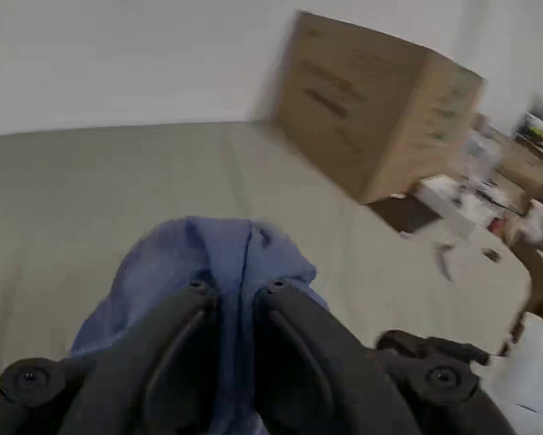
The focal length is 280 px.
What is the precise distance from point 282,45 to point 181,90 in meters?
0.45

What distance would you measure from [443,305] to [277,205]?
523mm

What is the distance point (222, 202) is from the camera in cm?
71.3

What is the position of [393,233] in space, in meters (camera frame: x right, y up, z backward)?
(0.362, -0.059, -0.789)

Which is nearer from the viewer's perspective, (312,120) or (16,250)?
(16,250)

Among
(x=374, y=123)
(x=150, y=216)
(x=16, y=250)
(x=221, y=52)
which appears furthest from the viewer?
(x=221, y=52)

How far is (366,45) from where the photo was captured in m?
0.65

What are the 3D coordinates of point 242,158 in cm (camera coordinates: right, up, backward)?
(-9.8, 19.8, -91.0)

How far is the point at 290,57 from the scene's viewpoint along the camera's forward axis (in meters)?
0.93

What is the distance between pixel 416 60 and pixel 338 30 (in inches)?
11.96

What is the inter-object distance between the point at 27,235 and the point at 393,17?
1792mm

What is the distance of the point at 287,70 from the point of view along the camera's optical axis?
0.97m

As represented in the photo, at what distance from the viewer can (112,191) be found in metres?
0.63

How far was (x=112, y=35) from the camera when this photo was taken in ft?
2.07

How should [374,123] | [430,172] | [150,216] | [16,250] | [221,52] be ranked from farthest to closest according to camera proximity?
[430,172] > [221,52] > [374,123] > [150,216] > [16,250]

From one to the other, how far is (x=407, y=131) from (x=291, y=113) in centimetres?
45.6

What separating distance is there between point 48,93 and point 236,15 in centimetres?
72.0

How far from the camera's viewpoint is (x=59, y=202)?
0.54 metres

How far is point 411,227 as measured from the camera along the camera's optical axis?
0.83m

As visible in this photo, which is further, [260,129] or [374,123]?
[260,129]

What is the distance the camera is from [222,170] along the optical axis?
2.715 ft

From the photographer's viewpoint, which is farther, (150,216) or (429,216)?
(429,216)

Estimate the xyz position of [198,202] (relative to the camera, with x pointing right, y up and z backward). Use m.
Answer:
(-0.185, 0.035, -0.690)
